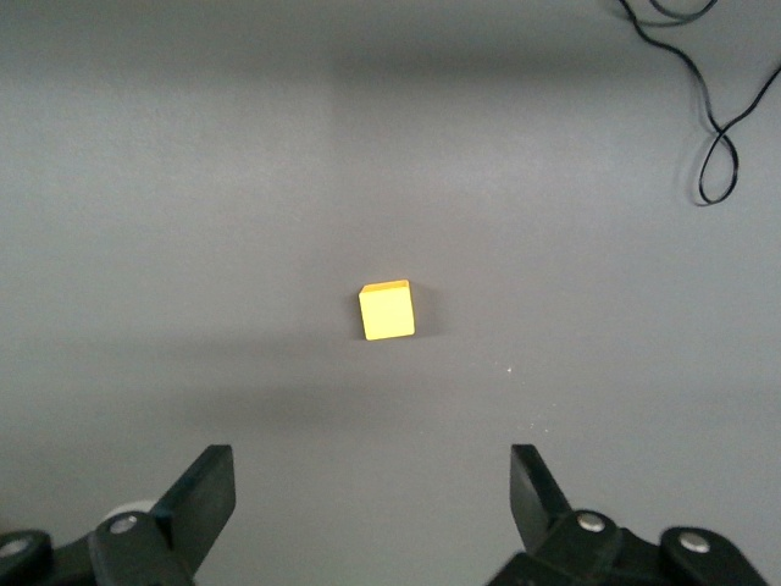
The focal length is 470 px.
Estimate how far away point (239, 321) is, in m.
0.538
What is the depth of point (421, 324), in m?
0.534
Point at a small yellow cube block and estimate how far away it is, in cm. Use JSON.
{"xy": [386, 302], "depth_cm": 48.0}
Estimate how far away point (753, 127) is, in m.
0.490
